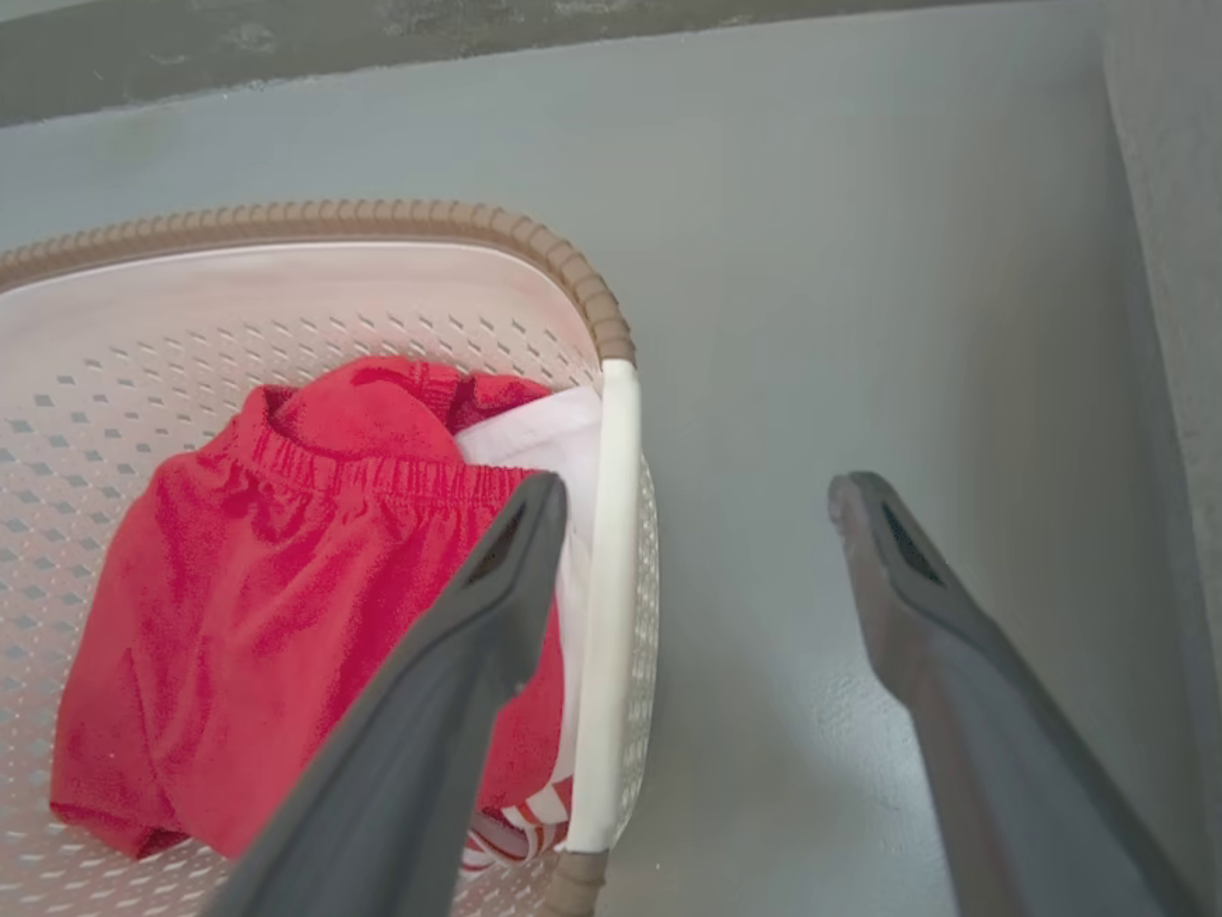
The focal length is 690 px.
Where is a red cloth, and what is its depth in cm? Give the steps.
Location: (300, 533)
Opposite edges: (80, 823), (424, 363)
Size in pixels = sqrt((424 - 80)^2 + (823 - 363)^2) = 574 px
Physical size ≈ 21.3 cm
Distance from the camera = focal length * physical size / size in pixels = 690 * 21.3 / 574 = 25.6 cm
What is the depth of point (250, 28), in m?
0.453
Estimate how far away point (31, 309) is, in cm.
24.3
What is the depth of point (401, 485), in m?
0.234
